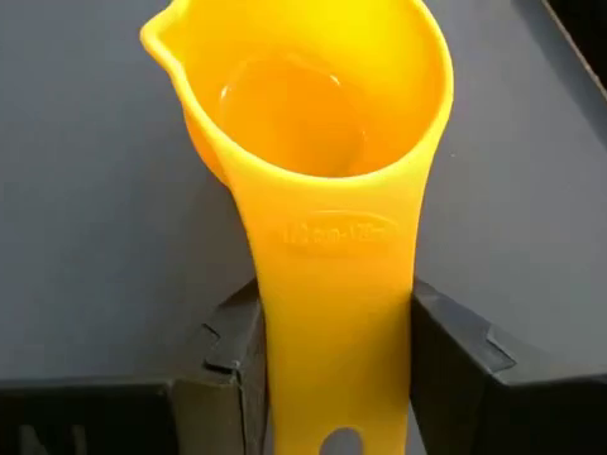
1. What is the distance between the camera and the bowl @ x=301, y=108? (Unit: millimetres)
About 124 millimetres.
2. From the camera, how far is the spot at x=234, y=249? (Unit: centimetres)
About 13.7 centimetres from the camera.
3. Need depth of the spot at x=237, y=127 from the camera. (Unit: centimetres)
Somewhere near 12.0 centimetres.
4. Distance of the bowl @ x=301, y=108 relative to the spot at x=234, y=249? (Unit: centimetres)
The distance is about 5.1 centimetres.
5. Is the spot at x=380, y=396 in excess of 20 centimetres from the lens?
no
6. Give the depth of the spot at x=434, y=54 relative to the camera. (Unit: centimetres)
9.5 centimetres from the camera.
